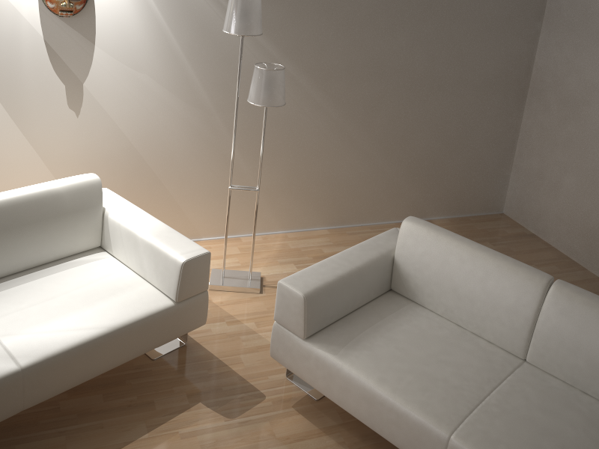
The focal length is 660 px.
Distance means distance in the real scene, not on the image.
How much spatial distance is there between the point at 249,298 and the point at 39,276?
1.18 meters

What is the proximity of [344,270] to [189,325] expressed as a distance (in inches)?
29.7

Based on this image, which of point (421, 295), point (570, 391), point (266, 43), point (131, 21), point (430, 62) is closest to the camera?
point (570, 391)

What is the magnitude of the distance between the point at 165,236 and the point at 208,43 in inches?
50.9

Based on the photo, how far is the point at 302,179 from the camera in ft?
14.5

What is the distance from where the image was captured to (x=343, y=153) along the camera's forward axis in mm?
4452

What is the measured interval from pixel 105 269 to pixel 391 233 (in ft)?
4.62

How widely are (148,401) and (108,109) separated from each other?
5.38ft

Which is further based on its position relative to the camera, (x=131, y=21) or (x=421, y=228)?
(x=131, y=21)

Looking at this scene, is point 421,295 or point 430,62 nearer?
point 421,295

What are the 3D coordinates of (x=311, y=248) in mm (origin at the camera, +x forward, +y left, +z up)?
(4399, -76, -148)

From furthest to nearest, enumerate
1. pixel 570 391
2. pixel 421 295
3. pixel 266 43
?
pixel 266 43 → pixel 421 295 → pixel 570 391

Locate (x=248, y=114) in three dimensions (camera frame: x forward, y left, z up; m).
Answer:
(4.05, 0.32, 0.69)

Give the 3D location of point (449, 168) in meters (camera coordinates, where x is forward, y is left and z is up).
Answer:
(4.87, -1.11, 0.41)

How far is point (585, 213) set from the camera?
4.49 meters

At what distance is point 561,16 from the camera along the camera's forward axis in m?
4.43

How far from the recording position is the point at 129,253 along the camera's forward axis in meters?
3.18

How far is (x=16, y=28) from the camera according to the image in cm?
333

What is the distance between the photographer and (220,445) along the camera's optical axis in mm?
2828

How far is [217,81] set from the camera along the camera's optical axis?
153 inches

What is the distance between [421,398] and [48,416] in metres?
1.51

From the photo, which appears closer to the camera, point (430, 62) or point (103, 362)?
point (103, 362)

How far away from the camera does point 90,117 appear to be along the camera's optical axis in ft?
12.1
